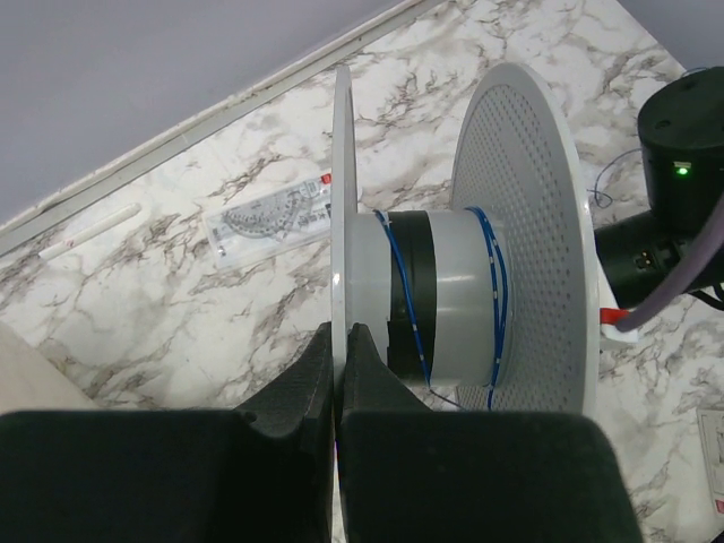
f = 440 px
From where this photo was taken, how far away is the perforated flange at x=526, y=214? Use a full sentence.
The image puts the perforated flange at x=526, y=214 at a depth of 148 mm.
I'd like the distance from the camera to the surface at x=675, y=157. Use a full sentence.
The image puts the surface at x=675, y=157 at a depth of 209 mm.
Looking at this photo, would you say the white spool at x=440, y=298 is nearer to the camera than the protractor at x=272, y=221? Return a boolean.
true
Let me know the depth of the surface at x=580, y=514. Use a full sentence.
Looking through the camera, the surface at x=580, y=514 is about 29 mm away.
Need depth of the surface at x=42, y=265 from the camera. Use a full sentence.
Along the camera's viewing axis, the surface at x=42, y=265 is 520 mm out.
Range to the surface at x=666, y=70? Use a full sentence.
From the lens, the surface at x=666, y=70 is about 600 mm away.
